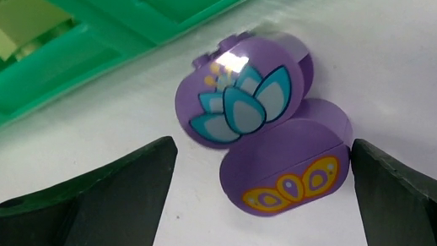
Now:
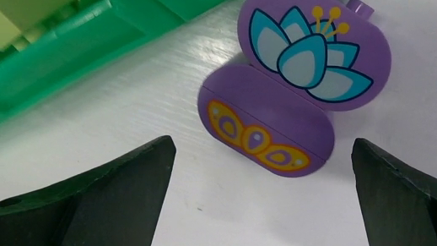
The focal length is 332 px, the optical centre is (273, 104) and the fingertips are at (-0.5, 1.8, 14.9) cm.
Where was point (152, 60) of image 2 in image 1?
[137, 75]
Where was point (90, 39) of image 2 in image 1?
[74, 56]
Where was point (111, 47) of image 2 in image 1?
[93, 64]
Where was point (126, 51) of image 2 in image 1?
[106, 68]
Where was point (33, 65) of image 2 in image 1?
[27, 75]
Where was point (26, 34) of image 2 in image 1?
[24, 48]
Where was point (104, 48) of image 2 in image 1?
[87, 64]
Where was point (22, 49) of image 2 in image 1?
[20, 60]
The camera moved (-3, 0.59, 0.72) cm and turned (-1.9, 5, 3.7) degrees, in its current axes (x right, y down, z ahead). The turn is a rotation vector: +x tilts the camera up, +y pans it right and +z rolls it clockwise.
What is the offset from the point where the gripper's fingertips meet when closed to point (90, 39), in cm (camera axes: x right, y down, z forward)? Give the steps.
In image 1: (74, 56)
Lens distortion: small
Without the rotation = (74, 56) rotated by (1.9, -5, -3.7) degrees = (28, 56)
Shift in x = 28 - 90 = -62 px
Pixels from centre = 28 - 273 = -245 px
Depth = (focal length * move right - pixels from centre * move ahead) / shift = (332 * (-3) - (-245) * 0.72) / (-62) = (-996 - (-176.4)) / (-62) = -819.6 / (-62) = 13.2 cm
Right of the camera = (x - centre x) * depth / focal length = (90 - 273) * 13.2 / 332 = -7.3 cm
Down from the camera = (y - centre y) * depth / focal length = (39 - 104) * 13.2 / 332 = -2.6 cm
From the fingertips = (right, down, depth) - fingertips = (-7.3, -2.6, 13.2) - (-0.5, 1.8, 14.9) = (-6.8, -4.4, -1.7) cm
Between the fingers? no
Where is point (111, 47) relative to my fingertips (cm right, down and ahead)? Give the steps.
In image 1: (93, 64)
Lens distortion: small
Without the rotation = (93, 64) rotated by (1.9, -5, -3.7) degrees = (50, 64)
Shift in x = 50 - 111 = -61 px
Pixels from centre = 50 - 273 = -223 px
Depth = (focal length * move right - pixels from centre * move ahead) / shift = (332 * (-3) - (-223) * 0.72) / (-61) = (-996 - (-160.56)) / (-61) = -835.44 / (-61) = 13.7 cm
Right of the camera = (x - centre x) * depth / focal length = (111 - 273) * 13.7 / 332 = -6.7 cm
Down from the camera = (y - centre y) * depth / focal length = (47 - 104) * 13.7 / 332 = -2.4 cm
From the fingertips = (right, down, depth) - fingertips = (-6.7, -2.4, 13.7) - (-0.5, 1.8, 14.9) = (-6.2, -4.2, -1.2) cm
Between the fingers? no
